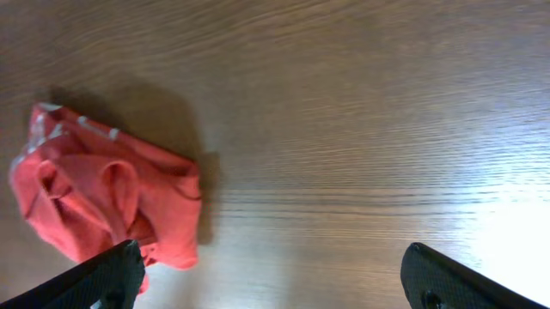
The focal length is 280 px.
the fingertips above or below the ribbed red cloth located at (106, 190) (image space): Below.
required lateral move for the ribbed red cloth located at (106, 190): Left.
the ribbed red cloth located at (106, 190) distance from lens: 27.4 centimetres.
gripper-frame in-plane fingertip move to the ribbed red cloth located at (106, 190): Left: 16.6 centimetres; down: 7.6 centimetres.
